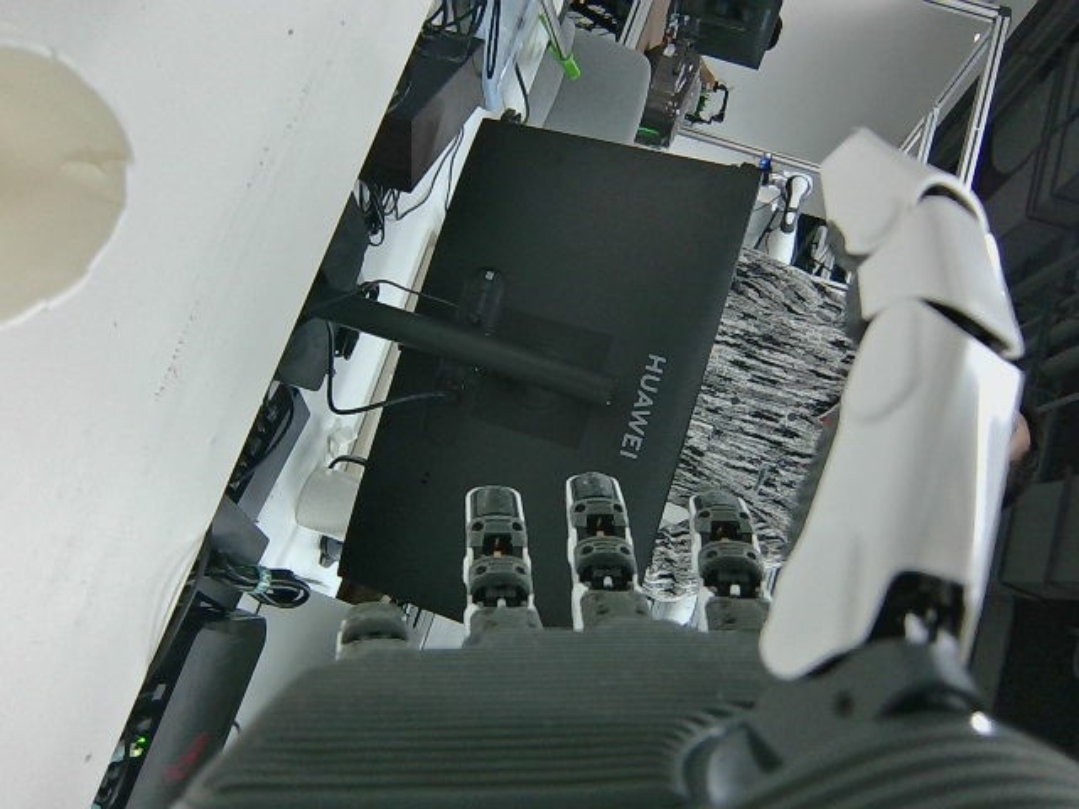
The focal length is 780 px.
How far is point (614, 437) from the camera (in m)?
0.782
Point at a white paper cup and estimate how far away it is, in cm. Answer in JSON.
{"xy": [51, 169], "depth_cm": 23.0}
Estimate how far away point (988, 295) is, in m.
0.113
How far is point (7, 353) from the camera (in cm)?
35.7
